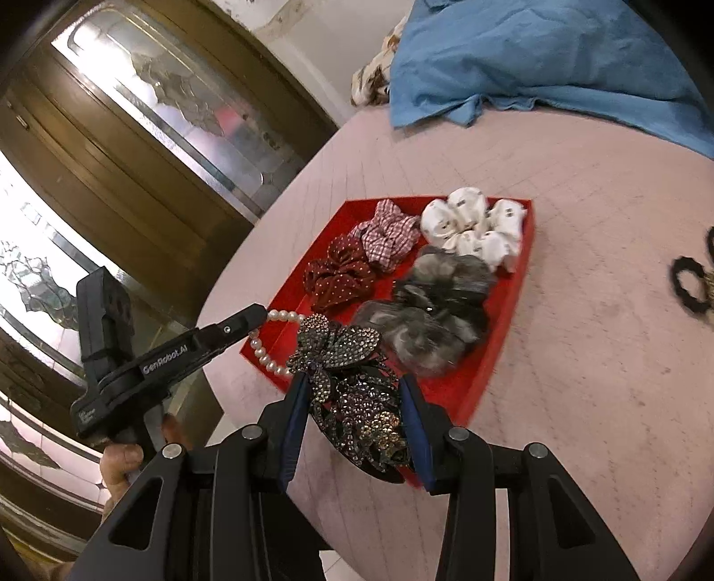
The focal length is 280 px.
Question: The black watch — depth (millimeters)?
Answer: No black watch in this image.

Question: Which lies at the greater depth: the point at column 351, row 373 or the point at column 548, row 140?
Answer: point at column 548, row 140

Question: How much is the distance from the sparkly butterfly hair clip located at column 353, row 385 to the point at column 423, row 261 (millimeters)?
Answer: 124

